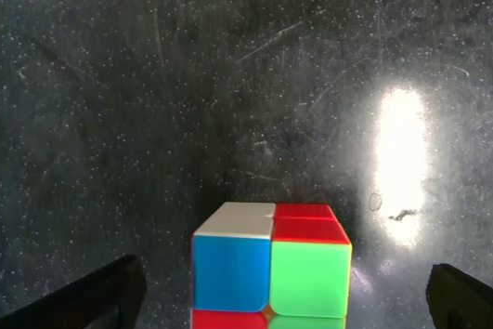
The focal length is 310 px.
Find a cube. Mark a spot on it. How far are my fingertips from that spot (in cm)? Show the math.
Where the fingertips would meet: pixel (290, 263), depth ≈ 9.9 cm
Cube: pixel (230, 247), depth ≈ 9.9 cm
Forward = object depth − fingertip depth = 9.9 − 9.9 = 0.0 cm
Right of the fingertips ≈ -2.0 cm
Down from the fingertips ≈ -0.5 cm
Distance = √(forward² + right² + down²) = √(0.0² + (-2.0)² + (-0.5)²) = 2.1 cm
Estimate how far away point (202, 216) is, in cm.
15.3
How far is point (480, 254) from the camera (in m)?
0.152
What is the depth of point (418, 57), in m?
0.144
